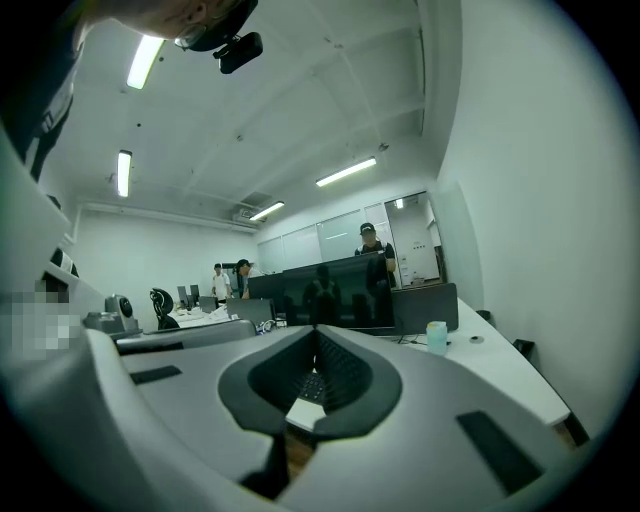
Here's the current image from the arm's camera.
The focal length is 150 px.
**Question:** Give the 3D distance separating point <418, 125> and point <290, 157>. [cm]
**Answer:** About 262.1 cm.

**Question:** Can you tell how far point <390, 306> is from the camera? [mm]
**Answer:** I'd say 614 mm.

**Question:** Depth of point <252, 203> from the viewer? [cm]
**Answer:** The depth is 421.0 cm.

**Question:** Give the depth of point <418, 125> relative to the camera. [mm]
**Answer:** About 2099 mm.

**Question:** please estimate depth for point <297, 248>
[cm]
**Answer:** I'd estimate 379.9 cm.

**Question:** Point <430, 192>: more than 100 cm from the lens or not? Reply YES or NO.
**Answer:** YES

